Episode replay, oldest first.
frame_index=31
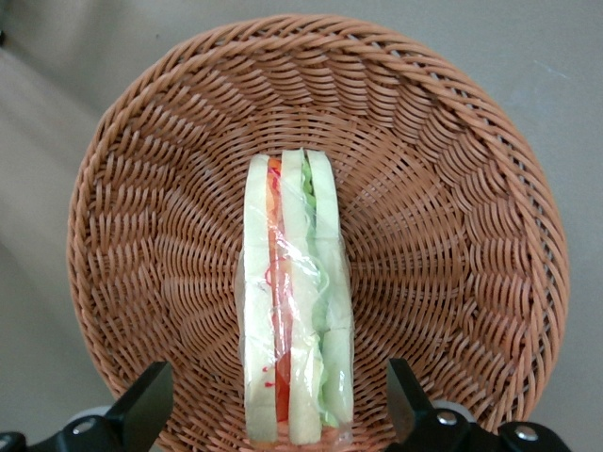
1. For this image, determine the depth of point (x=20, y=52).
about 11.3 in
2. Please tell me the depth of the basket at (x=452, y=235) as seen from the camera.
about 8.9 in
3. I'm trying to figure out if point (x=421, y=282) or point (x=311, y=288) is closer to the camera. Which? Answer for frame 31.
point (x=311, y=288)
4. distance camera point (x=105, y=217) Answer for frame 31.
about 9.6 in
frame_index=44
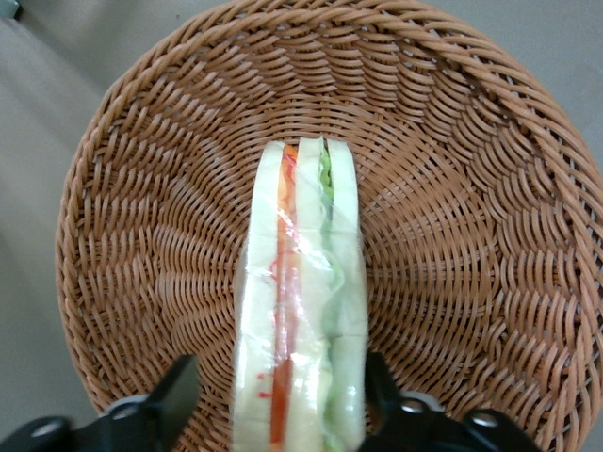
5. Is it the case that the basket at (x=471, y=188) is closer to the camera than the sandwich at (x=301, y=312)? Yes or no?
no
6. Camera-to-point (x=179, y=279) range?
about 9.8 in
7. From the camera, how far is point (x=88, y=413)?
about 11.7 in
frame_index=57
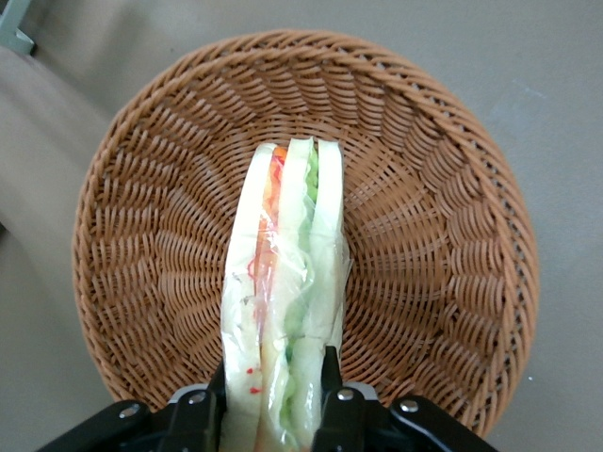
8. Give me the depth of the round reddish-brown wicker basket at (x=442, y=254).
about 9.4 in
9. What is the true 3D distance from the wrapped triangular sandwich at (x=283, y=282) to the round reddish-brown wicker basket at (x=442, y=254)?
about 5.3 in
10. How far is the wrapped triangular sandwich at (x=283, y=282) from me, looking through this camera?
about 5.8 in
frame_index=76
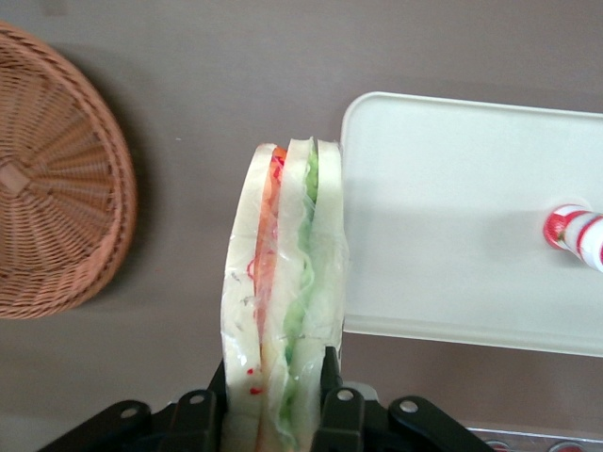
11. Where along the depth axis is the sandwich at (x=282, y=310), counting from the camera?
about 5.3 in
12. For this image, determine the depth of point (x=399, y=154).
about 14.9 in
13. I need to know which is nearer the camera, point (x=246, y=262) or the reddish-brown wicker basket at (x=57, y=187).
point (x=246, y=262)
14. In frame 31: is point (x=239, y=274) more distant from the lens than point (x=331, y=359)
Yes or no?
yes
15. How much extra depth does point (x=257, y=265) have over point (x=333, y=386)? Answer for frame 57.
about 1.1 in
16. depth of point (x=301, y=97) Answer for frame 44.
about 8.6 in
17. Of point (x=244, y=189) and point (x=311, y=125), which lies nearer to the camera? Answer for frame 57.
point (x=244, y=189)
